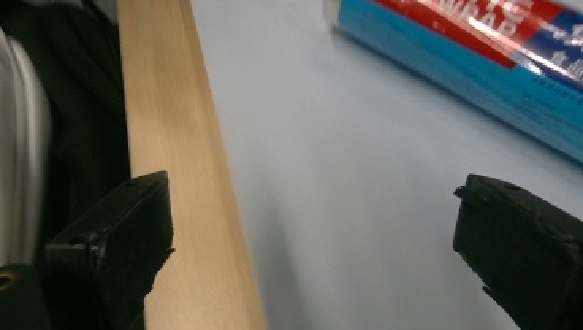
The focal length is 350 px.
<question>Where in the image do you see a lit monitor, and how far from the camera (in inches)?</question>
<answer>I'd need a view that shows the lit monitor, and this one doesn't.</answer>
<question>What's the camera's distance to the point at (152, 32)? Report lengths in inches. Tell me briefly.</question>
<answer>That's 10.3 in.</answer>
